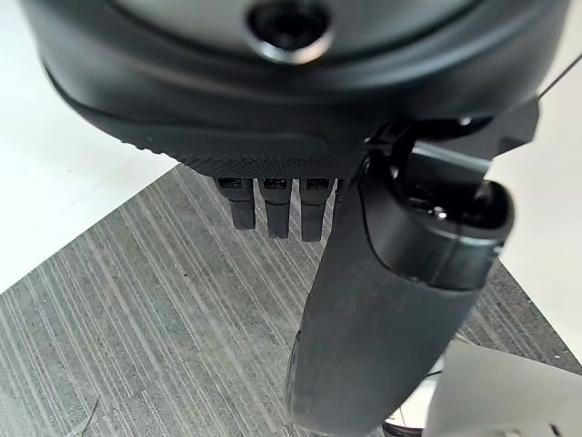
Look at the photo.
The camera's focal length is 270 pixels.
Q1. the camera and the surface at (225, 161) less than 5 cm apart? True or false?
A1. False

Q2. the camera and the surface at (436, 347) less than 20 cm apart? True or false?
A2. True

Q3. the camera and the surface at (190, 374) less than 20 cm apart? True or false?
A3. False

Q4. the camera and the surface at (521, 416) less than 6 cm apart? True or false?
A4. False

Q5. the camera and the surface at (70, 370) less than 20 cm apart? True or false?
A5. False

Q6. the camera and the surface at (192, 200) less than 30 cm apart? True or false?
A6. False

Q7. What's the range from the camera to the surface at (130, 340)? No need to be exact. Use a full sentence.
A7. The depth of the surface at (130, 340) is 58 cm.

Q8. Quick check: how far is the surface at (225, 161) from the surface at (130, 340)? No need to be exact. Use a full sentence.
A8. From the surface at (225, 161) to the surface at (130, 340) it is 64 cm.

